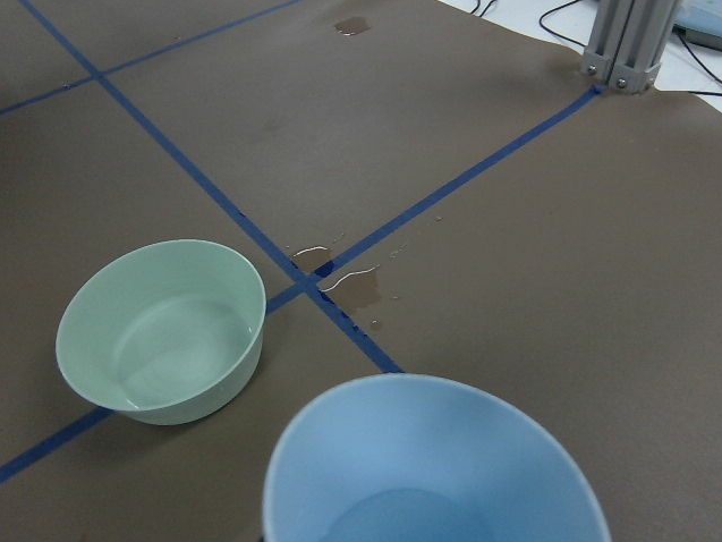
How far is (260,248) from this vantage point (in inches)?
15.77

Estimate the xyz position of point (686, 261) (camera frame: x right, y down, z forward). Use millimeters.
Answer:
(232, -7, 371)

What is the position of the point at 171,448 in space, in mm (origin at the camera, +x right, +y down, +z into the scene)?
(-108, 102, 300)

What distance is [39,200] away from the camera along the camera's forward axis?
45.3cm

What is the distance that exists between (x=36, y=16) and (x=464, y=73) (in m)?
0.589

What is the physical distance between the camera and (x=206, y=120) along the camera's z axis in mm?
520

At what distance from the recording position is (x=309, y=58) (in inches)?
23.26

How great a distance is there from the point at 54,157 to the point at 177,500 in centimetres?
36.7

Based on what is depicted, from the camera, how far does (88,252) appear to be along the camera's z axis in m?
0.408

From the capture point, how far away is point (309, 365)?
331 mm

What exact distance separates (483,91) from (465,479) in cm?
43.7

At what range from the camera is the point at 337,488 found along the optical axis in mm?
174

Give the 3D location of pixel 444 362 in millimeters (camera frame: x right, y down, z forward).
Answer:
(53, 57, 329)

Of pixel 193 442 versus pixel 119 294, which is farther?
pixel 119 294

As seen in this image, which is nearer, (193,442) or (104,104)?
(193,442)

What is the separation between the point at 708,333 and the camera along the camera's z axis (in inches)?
13.05

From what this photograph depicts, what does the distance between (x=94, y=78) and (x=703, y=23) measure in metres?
0.825

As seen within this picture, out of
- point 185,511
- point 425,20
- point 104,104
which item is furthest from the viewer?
point 425,20

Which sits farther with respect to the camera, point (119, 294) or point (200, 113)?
point (200, 113)

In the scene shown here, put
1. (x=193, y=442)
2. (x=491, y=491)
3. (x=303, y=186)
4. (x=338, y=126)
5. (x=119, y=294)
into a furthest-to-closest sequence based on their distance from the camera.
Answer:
(x=338, y=126) > (x=303, y=186) > (x=119, y=294) > (x=193, y=442) > (x=491, y=491)

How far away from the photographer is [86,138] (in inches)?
20.10

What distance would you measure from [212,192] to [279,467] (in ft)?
1.103

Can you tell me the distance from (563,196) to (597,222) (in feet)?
0.117
